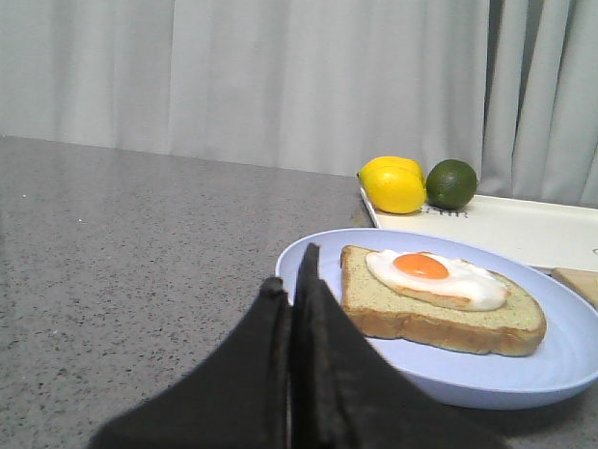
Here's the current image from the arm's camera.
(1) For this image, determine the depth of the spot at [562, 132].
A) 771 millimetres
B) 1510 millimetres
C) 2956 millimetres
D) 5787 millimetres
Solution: A
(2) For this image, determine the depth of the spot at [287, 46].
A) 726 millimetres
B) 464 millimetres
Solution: A
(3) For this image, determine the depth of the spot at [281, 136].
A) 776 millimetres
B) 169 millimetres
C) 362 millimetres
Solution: A
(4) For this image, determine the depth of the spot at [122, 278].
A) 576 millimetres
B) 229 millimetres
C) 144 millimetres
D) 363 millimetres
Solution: D
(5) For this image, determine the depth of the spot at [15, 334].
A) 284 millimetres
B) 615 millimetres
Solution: A
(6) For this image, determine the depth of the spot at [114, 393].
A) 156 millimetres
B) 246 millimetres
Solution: B
